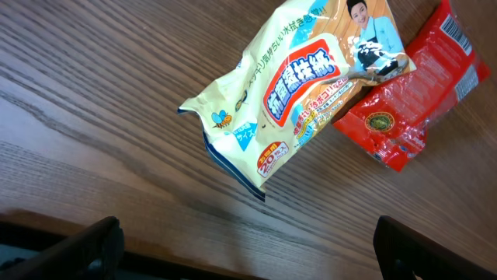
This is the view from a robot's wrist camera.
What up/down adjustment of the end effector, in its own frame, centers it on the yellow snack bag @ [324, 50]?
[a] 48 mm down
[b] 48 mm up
[b] 48 mm up

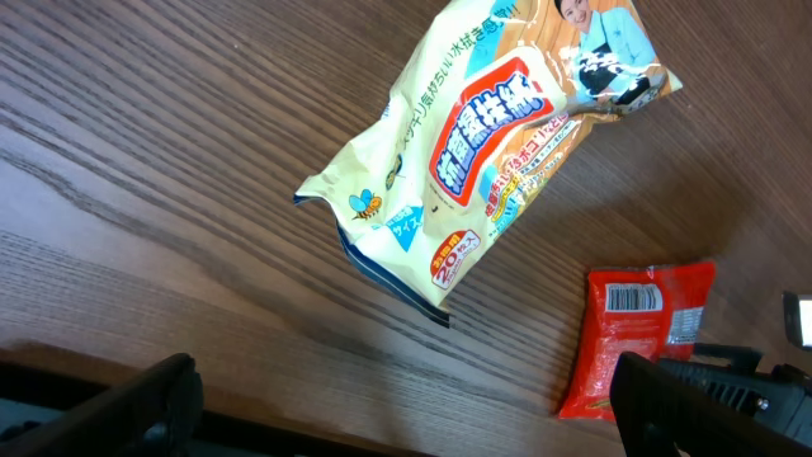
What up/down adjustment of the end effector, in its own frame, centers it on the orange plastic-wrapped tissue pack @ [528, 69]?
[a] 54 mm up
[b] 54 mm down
[a] 54 mm up

